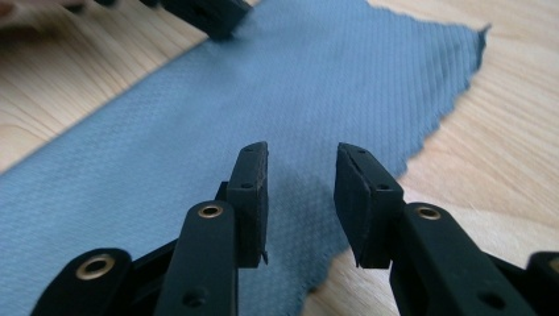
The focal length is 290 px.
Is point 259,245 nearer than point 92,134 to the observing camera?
Yes

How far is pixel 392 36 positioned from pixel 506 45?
6.3cm

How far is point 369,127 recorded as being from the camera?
0.132 meters

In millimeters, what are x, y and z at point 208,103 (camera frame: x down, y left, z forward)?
(-27, 34, 140)

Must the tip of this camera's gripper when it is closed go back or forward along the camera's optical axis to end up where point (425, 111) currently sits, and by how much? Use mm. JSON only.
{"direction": "forward", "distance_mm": 24}

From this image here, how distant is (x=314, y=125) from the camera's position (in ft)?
0.435

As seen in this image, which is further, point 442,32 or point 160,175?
point 442,32

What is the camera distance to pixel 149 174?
4.80 inches

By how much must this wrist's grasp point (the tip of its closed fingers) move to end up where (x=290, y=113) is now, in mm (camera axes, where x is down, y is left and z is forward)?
(-27, 3, 24)

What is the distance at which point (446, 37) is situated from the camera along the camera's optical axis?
162 mm

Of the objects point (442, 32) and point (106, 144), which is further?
point (442, 32)

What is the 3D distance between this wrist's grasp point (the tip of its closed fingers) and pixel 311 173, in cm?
1.0

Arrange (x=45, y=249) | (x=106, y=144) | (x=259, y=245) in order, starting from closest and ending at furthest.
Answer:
(x=259, y=245)
(x=45, y=249)
(x=106, y=144)

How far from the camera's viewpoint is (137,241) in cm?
10.8

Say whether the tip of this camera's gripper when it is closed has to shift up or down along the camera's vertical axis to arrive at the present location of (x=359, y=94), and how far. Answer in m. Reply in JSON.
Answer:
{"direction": "up", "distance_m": 0.038}

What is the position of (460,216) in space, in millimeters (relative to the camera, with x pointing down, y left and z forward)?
(23, -71, 111)

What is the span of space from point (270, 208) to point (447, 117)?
0.308 feet

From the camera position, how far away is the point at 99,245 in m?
0.108

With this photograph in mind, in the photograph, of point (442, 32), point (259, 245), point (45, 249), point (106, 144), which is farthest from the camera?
point (442, 32)

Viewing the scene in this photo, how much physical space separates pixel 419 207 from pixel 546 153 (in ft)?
0.333

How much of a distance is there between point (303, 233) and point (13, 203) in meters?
0.118

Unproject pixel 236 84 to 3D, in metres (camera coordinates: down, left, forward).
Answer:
(-0.037, 0.022, 0.145)

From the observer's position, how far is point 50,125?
135 millimetres

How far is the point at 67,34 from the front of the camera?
0.167 m

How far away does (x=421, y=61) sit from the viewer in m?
0.153

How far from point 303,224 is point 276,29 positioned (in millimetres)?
115

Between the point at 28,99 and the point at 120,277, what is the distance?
14.2 cm
